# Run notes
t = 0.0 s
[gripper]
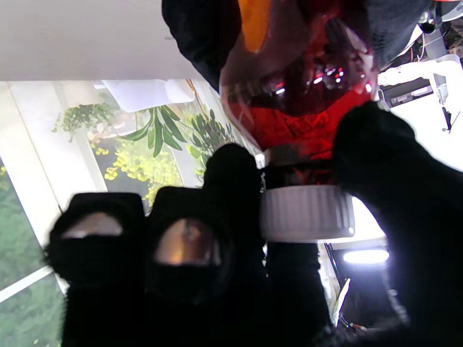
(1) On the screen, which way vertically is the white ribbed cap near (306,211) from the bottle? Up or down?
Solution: down
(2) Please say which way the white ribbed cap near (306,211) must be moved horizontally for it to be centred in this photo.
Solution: left
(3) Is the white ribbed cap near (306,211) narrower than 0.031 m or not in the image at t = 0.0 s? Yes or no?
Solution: yes
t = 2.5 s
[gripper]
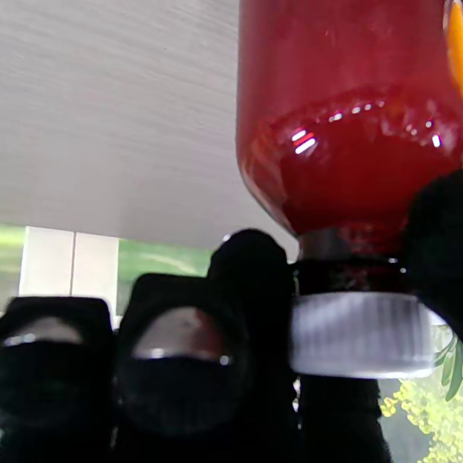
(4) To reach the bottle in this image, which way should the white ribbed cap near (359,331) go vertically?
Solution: up
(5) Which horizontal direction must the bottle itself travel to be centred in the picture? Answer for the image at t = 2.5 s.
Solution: left
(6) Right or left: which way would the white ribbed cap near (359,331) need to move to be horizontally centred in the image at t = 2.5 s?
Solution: left
